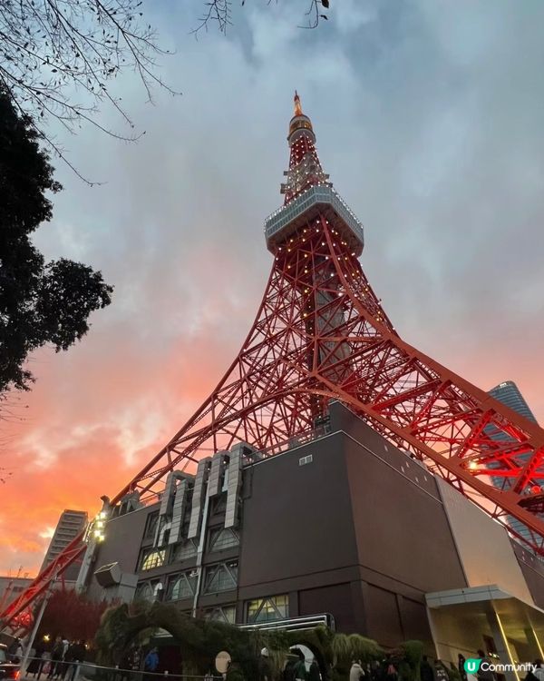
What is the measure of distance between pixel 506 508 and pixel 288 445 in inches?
416

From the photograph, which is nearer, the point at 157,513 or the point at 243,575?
the point at 243,575

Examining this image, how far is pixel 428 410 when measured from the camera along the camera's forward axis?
711 inches

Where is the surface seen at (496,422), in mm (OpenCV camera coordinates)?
(8610, 3148, 16234)

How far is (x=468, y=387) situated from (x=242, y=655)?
12.1 meters

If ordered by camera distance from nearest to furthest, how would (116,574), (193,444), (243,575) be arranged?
1. (243,575)
2. (116,574)
3. (193,444)

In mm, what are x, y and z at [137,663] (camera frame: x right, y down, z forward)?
(-3575, 8558, 11234)

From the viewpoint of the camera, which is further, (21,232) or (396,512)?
(396,512)

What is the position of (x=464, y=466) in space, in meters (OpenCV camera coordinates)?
(6.79, 4.42, 14.91)

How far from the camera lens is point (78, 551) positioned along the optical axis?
92.1ft

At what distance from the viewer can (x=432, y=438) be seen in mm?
20156

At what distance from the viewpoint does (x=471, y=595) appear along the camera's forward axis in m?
16.0

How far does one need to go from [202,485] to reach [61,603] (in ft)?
32.8

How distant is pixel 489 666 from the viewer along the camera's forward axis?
9227 millimetres

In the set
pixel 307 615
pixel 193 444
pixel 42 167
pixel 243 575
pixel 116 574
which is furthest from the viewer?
pixel 193 444

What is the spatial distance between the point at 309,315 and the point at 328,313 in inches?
78.5

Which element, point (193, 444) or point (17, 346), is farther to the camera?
point (193, 444)

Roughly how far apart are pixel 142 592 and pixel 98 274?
1973cm

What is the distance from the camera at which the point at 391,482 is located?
19672 millimetres

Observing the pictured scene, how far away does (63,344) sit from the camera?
9898 millimetres

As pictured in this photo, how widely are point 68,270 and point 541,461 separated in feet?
50.1

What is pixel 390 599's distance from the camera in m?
15.6

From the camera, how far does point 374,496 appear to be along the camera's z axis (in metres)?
18.0
